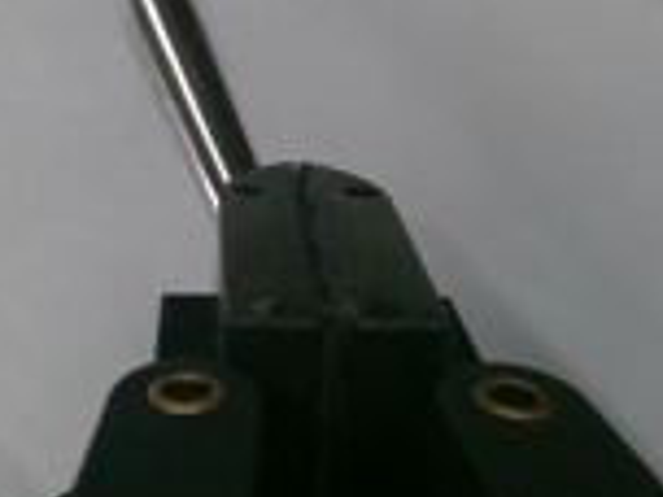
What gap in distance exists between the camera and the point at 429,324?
77 mm

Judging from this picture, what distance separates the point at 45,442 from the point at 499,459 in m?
0.082

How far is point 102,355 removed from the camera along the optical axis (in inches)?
5.29

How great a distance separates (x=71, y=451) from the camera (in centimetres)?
13.0

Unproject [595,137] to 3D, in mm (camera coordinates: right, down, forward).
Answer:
(39, -17, 149)

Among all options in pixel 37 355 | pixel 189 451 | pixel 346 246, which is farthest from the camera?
pixel 37 355

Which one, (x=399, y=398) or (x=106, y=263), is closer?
(x=399, y=398)

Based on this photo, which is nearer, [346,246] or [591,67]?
[346,246]

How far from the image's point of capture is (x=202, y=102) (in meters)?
0.149

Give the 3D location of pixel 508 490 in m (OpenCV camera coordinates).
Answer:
(0.011, 0.015, 0.064)

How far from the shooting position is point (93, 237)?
0.460 feet

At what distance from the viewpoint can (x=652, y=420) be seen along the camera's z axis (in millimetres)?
135

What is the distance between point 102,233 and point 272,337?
0.072 metres

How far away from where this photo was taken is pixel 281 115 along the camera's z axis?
0.148 metres

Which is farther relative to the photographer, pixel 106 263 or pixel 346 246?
pixel 106 263

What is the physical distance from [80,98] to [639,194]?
0.284ft

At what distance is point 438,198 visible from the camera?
0.144 m

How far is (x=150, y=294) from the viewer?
0.138 metres

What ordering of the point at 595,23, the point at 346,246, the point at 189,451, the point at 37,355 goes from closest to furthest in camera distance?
the point at 189,451, the point at 346,246, the point at 37,355, the point at 595,23

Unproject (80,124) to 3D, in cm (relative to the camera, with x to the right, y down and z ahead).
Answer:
(-4.0, -2.0, 14.7)

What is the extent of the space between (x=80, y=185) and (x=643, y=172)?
0.085 metres

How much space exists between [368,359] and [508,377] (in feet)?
0.035
